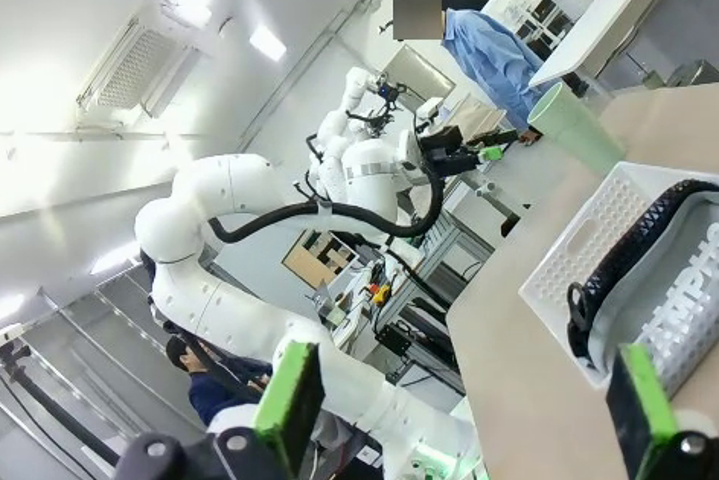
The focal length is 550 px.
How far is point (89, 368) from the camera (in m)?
3.047
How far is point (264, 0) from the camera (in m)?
3.639
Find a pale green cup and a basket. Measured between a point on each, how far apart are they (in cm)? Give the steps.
Pale green cup: at (558, 115), depth ≈ 85.0 cm
Basket: at (677, 316), depth ≈ 41.2 cm
Offset in the image plane ≈ 21.6 cm
Depth offset = 85.0 − 41.2 = 43.8 cm
Total distance = √(offset in the image plane² + depth offset²) = √(21.6² + 43.8²) = 48.8 cm
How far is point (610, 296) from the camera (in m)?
0.434
